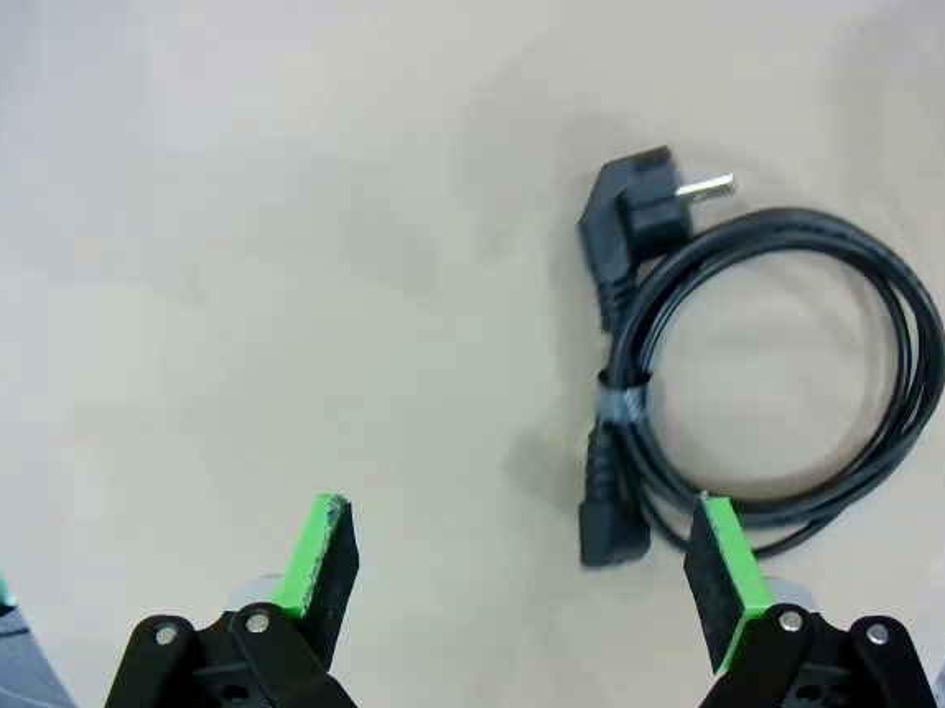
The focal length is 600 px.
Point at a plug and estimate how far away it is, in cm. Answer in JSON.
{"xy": [633, 223], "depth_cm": 18.5}
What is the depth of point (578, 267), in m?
0.216
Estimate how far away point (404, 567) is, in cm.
25.8
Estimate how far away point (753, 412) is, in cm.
23.2
